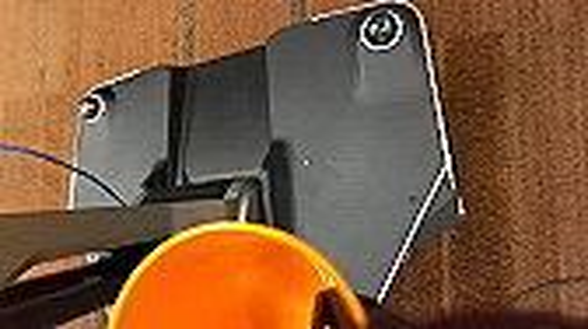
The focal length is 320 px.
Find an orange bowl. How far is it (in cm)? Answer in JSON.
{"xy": [229, 281], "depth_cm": 15.9}
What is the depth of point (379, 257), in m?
0.389
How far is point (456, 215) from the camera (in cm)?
40.2
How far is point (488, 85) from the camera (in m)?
0.629
